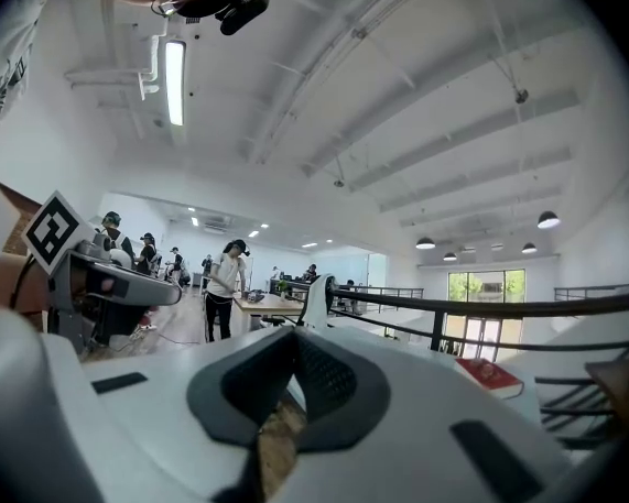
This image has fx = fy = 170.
> Find which of pixel column 311, row 304 and pixel column 346, row 237 lies farther from the camera. Tell me briefly.
Pixel column 346, row 237 is the farther one.
> Pixel column 423, row 190 vs pixel column 387, row 155: is the first one farther from the camera?
yes
> I'd like to know the distance between pixel column 433, row 197 and pixel column 346, row 237. Give it in metres. Tell me briefly.
Straight line: 2.73 m.
> Report the point-to-point distance between pixel column 415, row 192 and pixel column 387, row 155. Give it in metres. Tell me briefly.
roughly 1.81 m
> Give me the depth of pixel column 402, row 204. Give it in metres. Tell me briefly.
I'd estimate 4.75 m.
> From the camera, how far is pixel column 433, row 197? Give it in metres. Tell me briefly.
The camera is 4.03 m from pixel column 433, row 197.
